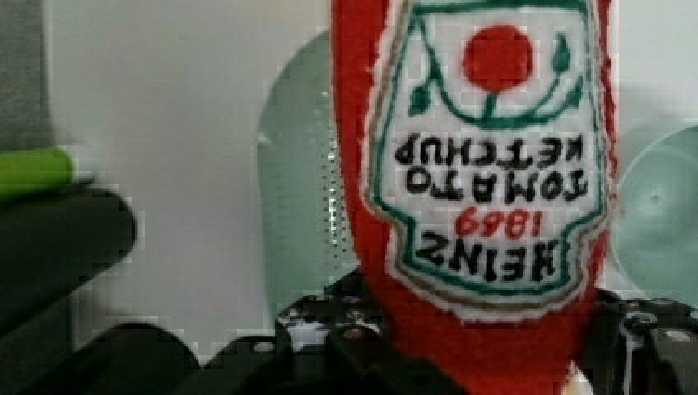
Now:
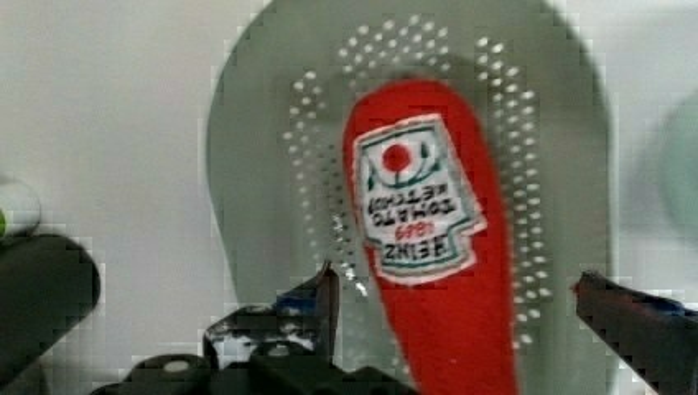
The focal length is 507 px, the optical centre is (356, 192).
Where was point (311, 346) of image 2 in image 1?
on the gripper
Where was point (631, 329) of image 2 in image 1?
on the gripper
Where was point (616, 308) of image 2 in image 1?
moved
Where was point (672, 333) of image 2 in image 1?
on the gripper
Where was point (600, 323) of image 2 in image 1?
moved
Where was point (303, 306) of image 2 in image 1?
on the gripper
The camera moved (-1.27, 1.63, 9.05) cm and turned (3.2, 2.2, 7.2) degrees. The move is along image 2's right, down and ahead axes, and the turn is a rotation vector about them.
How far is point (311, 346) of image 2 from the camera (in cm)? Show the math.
In image 1: it moves with the camera, so can't triangulate
Depth ≈ 10.8 cm
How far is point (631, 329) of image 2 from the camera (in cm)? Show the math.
In image 1: it moves with the camera, so can't triangulate
Depth ≈ 14.2 cm
